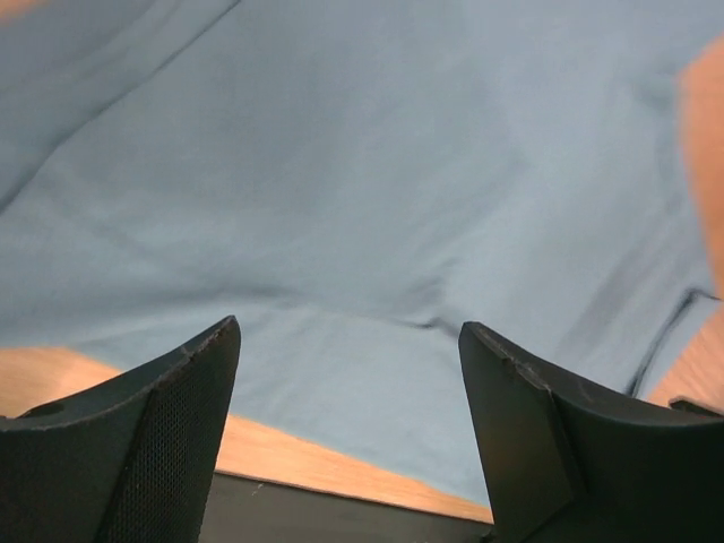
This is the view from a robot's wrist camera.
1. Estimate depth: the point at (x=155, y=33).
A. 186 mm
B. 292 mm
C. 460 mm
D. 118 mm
A.
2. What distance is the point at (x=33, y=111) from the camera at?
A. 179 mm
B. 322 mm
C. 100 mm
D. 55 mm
A.
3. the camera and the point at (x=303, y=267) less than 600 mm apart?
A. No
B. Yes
B.
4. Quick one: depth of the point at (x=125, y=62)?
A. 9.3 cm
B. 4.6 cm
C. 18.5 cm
C.
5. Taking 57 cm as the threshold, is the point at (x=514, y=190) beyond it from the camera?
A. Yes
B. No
B.
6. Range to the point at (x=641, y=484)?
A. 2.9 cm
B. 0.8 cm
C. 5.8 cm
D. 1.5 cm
C.
